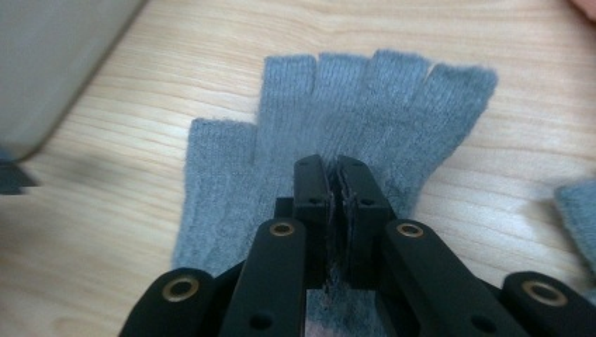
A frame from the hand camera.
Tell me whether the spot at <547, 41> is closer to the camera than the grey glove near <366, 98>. Nope
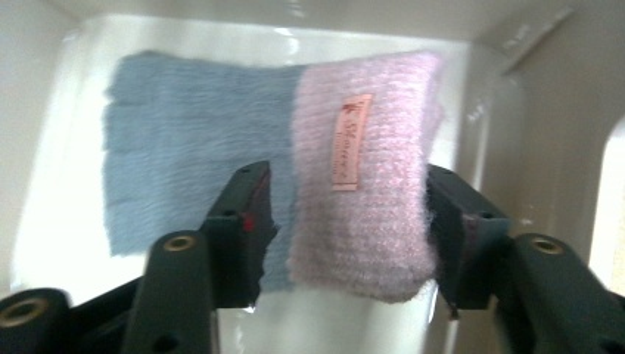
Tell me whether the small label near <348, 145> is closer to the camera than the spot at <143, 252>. Yep
